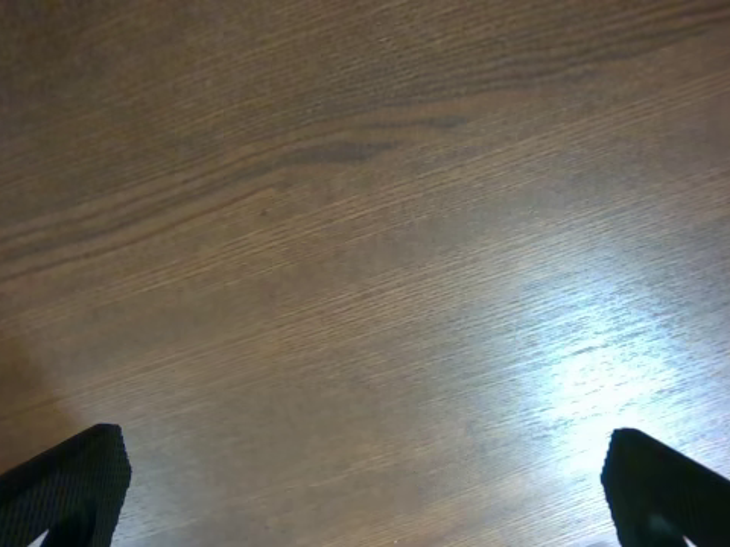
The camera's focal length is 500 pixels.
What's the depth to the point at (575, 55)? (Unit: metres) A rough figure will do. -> about 0.26 m
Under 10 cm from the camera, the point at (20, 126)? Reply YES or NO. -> NO
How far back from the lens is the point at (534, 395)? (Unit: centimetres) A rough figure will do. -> about 31 cm
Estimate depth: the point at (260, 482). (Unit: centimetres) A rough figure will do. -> about 31 cm
